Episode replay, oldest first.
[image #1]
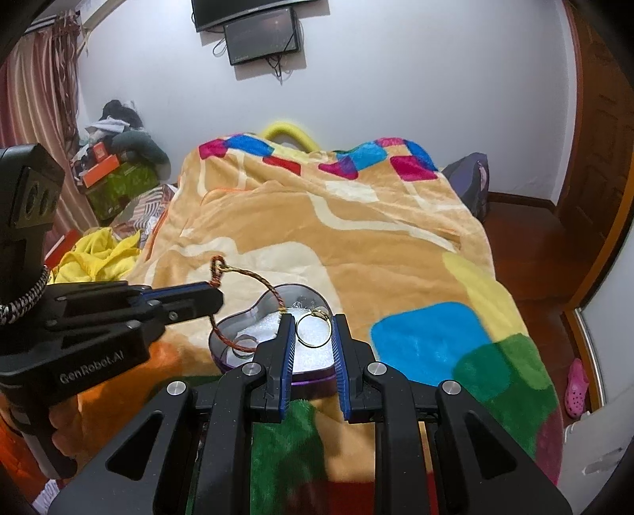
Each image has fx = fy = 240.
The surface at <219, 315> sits 0.237 m from the camera.
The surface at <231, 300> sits 0.250 m from the camera.
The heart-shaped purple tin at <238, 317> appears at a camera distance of 0.192 m.
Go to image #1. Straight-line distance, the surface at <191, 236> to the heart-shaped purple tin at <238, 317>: 0.216 m.
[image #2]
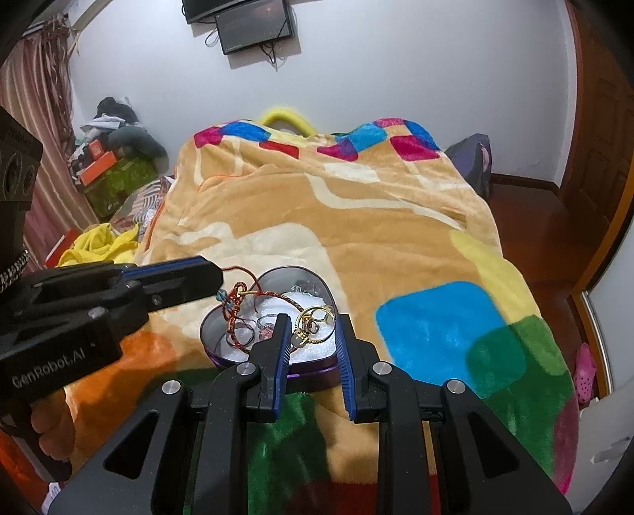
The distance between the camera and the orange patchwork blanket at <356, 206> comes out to 0.282 m.
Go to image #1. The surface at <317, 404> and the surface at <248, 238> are 0.223 m apart.
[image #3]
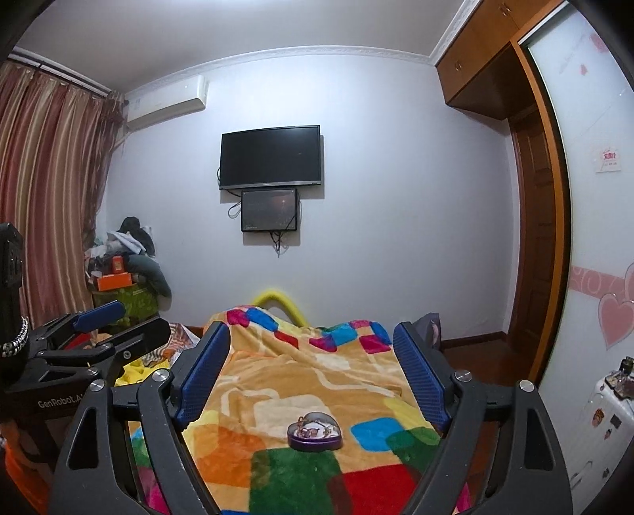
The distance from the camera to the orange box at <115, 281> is 1.328 m.
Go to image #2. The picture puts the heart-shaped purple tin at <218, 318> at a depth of 0.170 m.
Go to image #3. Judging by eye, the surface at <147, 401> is 0.066 m from the camera.
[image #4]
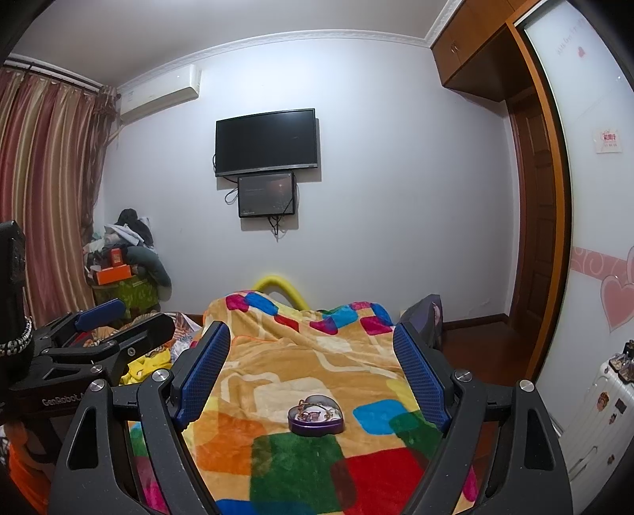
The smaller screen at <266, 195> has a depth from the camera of 1.586 m.
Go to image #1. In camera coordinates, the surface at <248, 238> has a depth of 0.311 m.
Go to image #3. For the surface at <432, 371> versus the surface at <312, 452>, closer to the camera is the surface at <432, 371>.
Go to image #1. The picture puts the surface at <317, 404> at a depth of 0.150 m.
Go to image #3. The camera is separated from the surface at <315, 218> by 1.689 m.
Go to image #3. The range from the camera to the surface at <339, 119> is 1.585 m.
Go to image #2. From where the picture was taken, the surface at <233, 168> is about 0.528 m away.
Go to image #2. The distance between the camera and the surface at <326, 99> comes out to 1.147 m.
